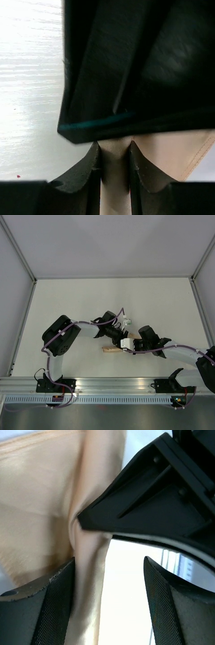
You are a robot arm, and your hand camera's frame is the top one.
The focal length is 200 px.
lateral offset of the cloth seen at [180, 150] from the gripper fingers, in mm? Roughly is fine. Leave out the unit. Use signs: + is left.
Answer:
-57
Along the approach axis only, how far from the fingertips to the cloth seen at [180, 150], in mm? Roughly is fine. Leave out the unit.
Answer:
12
